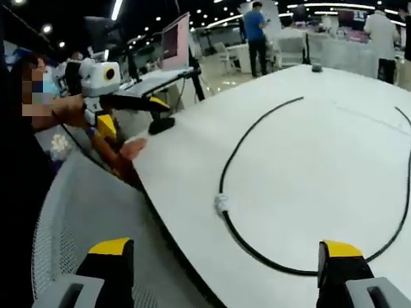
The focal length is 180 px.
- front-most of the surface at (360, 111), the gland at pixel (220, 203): gland at pixel (220, 203)
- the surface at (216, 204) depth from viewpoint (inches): 12.1
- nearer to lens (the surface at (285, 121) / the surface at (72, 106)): surface at (72, 106)
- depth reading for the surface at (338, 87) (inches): 23.3
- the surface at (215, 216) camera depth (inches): 11.2
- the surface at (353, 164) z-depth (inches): 10.2
